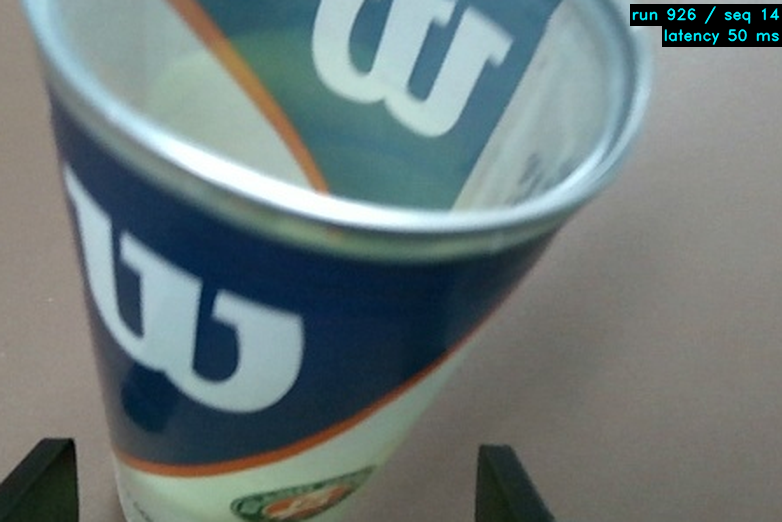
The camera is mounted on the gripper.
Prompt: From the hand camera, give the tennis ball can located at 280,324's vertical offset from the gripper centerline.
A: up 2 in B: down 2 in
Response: A: up 2 in

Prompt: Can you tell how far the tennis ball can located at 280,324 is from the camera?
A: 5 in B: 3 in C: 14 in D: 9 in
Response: B: 3 in

